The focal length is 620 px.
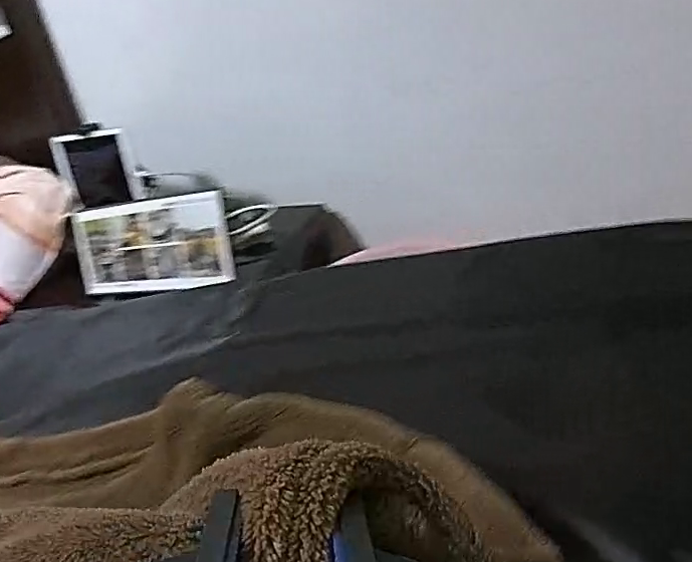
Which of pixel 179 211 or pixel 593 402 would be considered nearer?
pixel 593 402

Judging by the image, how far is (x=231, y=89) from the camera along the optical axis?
1.050 meters

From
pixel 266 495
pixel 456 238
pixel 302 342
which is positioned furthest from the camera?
pixel 456 238

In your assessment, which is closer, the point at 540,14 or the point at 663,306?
the point at 663,306

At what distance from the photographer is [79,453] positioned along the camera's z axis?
1.049 feet

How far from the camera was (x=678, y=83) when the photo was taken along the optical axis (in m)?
0.773

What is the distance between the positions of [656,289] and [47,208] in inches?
40.89

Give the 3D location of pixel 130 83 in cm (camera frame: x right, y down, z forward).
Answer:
(-40.7, -39.2, 111.4)

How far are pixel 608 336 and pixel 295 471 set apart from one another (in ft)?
0.903

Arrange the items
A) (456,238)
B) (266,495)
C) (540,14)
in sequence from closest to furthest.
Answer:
(266,495) → (540,14) → (456,238)

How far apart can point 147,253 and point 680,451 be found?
80.6 cm

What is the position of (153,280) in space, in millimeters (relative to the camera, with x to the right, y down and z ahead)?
(-290, -4, 911)

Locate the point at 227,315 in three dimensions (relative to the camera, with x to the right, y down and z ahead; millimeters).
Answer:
(-87, 25, 454)

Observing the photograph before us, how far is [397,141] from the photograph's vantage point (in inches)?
39.13

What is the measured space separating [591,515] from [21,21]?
1.286 metres

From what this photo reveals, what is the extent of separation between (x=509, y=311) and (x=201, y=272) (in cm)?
59.4

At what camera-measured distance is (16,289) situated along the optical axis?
1.045 metres

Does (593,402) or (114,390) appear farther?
(114,390)

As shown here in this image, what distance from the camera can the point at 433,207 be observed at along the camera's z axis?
103.0 centimetres

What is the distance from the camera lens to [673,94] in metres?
0.785

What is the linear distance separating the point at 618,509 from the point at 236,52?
958mm

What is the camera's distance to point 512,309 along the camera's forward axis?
1.238 ft

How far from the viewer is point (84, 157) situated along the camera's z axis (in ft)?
3.265
